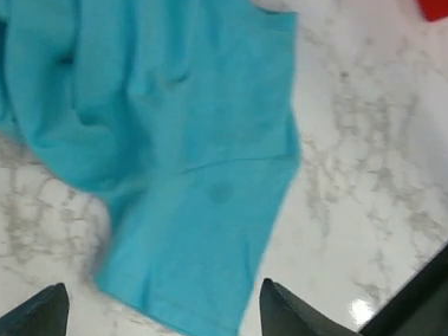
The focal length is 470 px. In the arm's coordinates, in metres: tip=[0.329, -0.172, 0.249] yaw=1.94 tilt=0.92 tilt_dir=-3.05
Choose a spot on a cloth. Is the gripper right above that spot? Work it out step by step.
Cloth: pixel (134, 68)
Going straight down, the gripper lands at: (64, 258)
Error right in the picture ≈ 0.049 m
Error up in the picture ≈ 0.146 m
Picture right, in the arm's axes = (cos(yaw), sin(yaw)) = (cos(1.94), sin(1.94)) = (-0.361, 0.933)
Picture up, in the arm's axes = (-sin(yaw), cos(yaw)) = (-0.933, -0.361)
Move = error right × picture right + error up × picture up = 0.049 × (-0.361, 0.933) + 0.146 × (-0.933, -0.361) = (-0.154, -0.007) m
Goal = tip + move = (0.329, -0.172) + (-0.154, -0.007) = (0.175, -0.179) m
Length of the move = √((-0.154)² + (-0.007)²) = 0.154 m
Lined up (within 0.02 m)? 0.154 ≥ 0.02, so no
